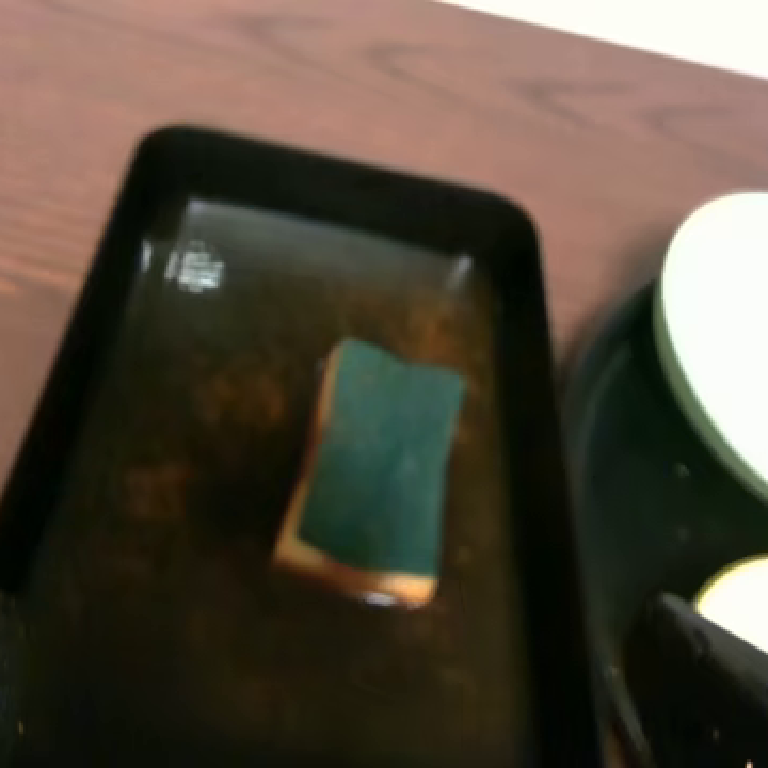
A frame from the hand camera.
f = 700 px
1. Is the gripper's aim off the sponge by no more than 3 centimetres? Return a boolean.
False
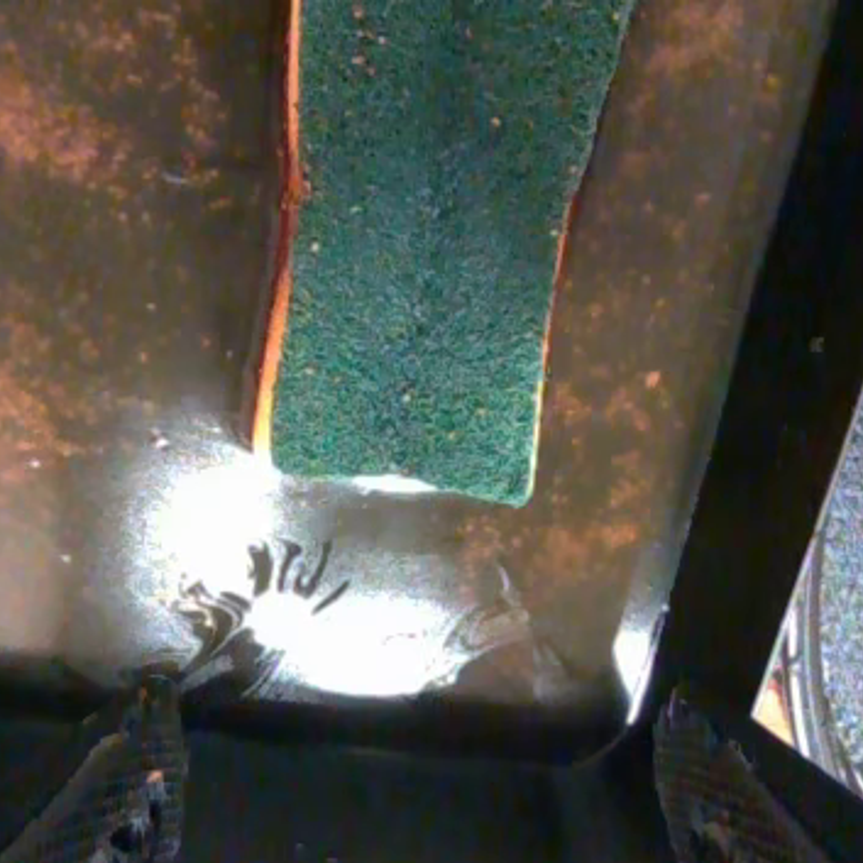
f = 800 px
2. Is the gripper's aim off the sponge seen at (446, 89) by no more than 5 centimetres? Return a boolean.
False
